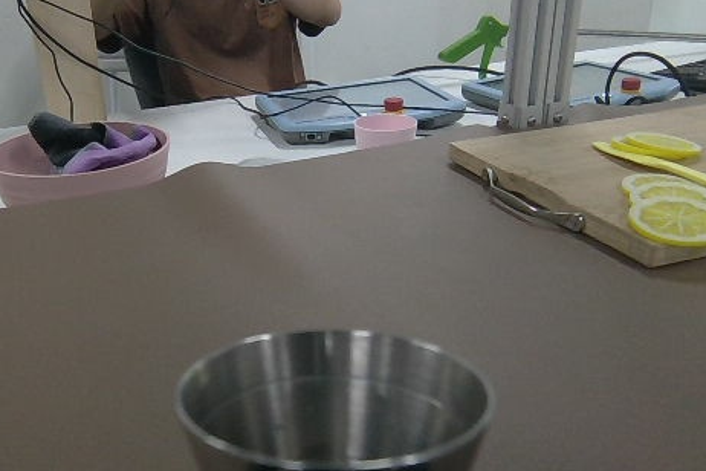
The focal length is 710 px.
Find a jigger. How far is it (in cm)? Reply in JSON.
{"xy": [335, 438], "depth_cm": 14.9}
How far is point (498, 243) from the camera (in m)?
0.490
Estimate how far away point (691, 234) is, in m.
0.439
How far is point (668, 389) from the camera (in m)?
0.340
